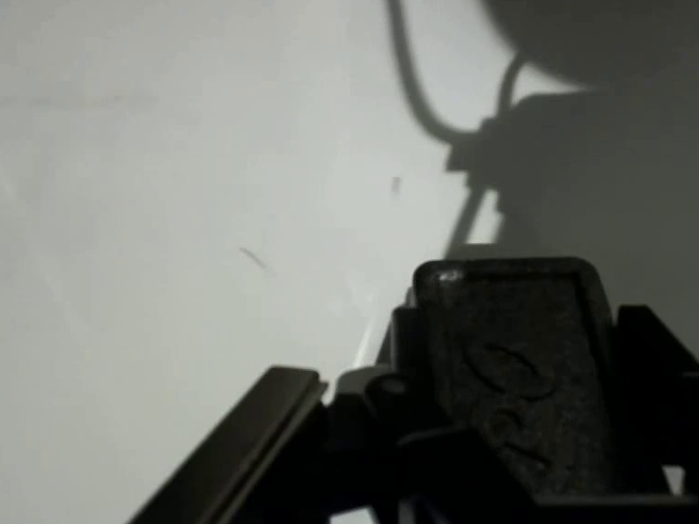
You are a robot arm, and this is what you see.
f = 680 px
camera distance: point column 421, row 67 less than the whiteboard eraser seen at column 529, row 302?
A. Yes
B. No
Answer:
B. No
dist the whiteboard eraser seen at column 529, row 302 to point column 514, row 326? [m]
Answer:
0.008 m
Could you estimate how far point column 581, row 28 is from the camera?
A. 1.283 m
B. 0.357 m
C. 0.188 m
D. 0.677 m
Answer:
B. 0.357 m
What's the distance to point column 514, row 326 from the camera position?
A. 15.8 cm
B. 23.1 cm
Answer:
A. 15.8 cm
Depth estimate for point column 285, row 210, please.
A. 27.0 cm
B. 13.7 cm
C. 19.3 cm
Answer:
A. 27.0 cm
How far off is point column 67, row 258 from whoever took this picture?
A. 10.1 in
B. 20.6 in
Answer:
A. 10.1 in
